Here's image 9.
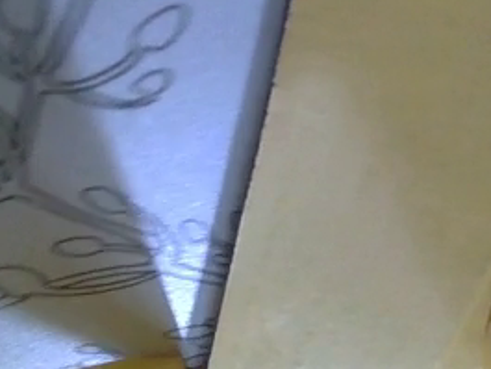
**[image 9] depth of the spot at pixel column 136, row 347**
88 millimeters

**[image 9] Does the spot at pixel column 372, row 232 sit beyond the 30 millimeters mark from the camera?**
Yep

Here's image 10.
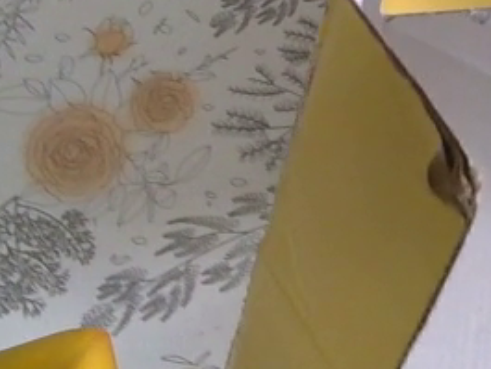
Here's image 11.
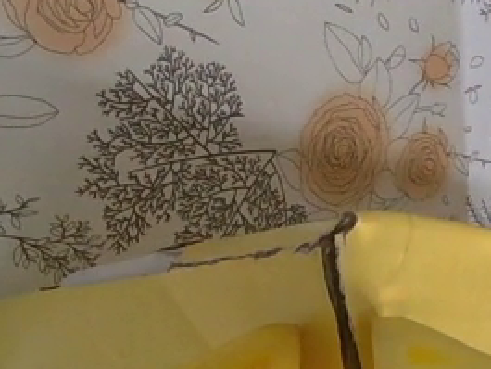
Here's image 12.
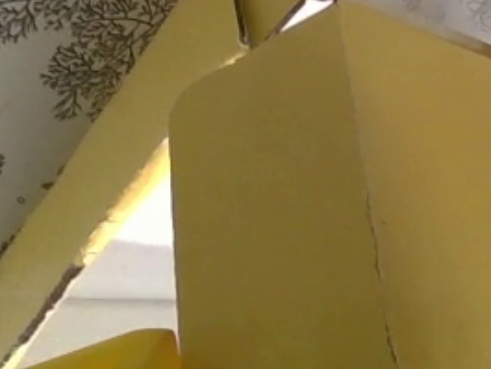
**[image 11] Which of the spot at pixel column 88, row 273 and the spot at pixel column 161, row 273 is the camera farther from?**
The spot at pixel column 88, row 273

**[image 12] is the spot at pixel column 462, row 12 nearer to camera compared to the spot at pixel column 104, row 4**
Nope

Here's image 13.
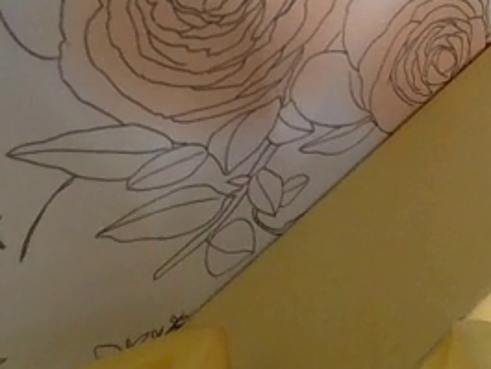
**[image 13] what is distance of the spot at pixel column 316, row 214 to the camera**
113 millimeters

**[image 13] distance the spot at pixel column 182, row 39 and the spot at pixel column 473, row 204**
46 millimeters

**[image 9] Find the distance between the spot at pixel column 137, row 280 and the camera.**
79 millimeters

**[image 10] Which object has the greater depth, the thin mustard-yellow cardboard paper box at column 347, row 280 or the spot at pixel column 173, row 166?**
The spot at pixel column 173, row 166

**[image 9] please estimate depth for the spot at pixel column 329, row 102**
65 millimeters

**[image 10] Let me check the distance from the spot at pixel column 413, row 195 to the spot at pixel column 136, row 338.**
237 millimeters

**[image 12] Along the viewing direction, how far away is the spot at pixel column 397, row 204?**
100 millimeters

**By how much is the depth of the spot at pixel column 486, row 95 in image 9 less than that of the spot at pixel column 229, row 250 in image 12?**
37 millimeters

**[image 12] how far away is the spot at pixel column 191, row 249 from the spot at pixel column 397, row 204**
30 millimeters

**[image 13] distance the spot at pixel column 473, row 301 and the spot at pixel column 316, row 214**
30 millimeters

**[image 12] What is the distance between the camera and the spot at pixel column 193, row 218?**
110 millimeters

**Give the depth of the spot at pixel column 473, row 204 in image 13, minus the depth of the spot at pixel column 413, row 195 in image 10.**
26 millimeters

